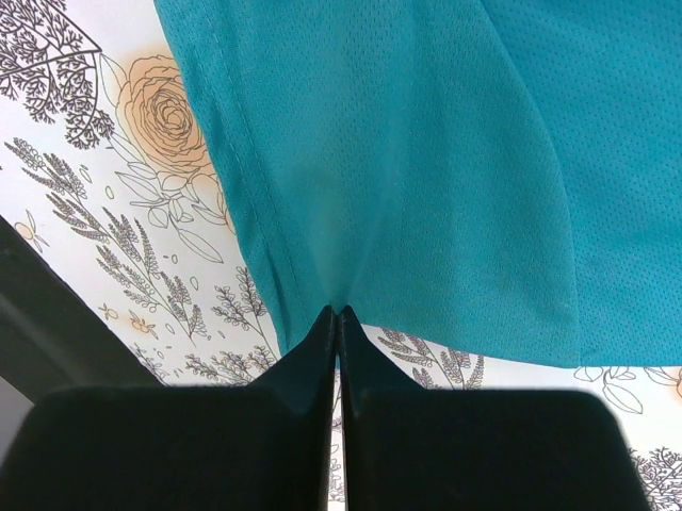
**Say the depth of the surface at x=187, y=184. (Unit: inches)**
5.8 inches

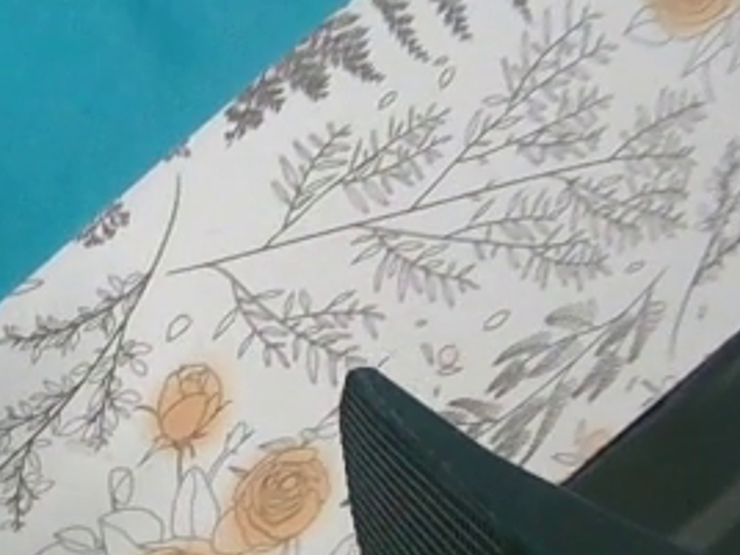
**Say the depth of the surface at x=255, y=202. (Unit: inches)**
9.7 inches

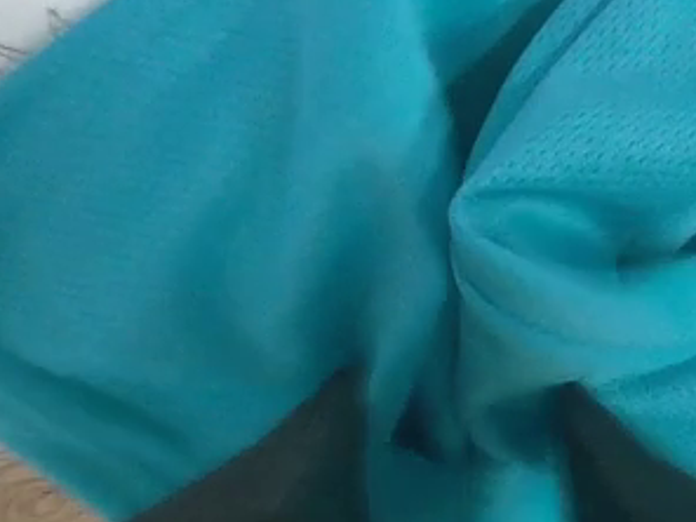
**Say the depth of the surface at x=379, y=24. (Unit: inches)**
5.0 inches

